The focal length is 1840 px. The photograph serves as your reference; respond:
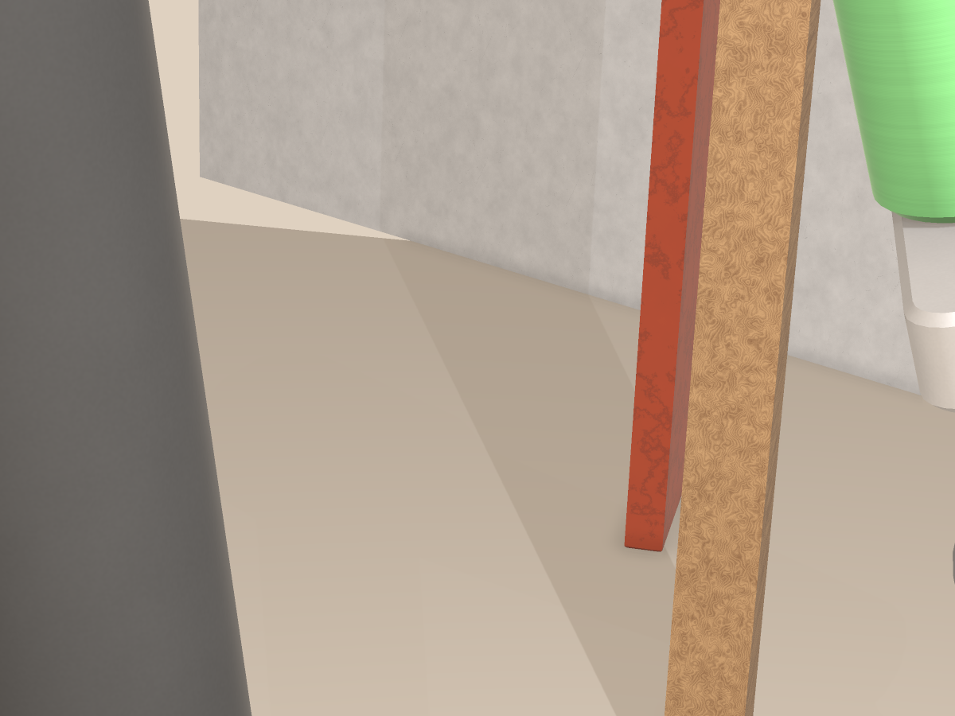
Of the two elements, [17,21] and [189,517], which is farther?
[189,517]

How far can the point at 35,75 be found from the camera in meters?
0.265

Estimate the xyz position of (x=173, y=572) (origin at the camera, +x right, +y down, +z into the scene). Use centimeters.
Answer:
(-5.0, 3.6, 30.4)

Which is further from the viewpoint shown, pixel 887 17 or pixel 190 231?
pixel 190 231

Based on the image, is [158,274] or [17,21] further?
[158,274]

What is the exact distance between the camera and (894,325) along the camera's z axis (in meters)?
3.922

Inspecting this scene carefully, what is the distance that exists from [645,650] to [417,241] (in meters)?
2.430

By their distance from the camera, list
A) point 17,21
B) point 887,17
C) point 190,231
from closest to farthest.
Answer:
1. point 17,21
2. point 887,17
3. point 190,231

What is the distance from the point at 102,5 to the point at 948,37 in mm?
244

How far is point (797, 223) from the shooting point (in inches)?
87.42

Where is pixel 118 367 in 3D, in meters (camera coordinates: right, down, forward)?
(-0.056, 0.001, 0.286)

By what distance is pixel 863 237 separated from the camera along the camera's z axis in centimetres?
393.7

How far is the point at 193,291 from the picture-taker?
444.9cm

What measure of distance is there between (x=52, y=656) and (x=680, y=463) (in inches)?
116.19

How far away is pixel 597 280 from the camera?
4.529 metres

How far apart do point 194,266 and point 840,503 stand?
6.543 ft

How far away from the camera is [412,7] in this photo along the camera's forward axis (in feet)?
15.848

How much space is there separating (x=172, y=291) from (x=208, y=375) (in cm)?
359.2

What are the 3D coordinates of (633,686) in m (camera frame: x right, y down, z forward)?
(0.222, 0.466, 2.604)

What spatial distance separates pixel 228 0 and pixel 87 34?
527.4 cm

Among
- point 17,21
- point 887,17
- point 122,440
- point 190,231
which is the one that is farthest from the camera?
point 190,231

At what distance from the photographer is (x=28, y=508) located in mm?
288

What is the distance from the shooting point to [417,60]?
485.5cm
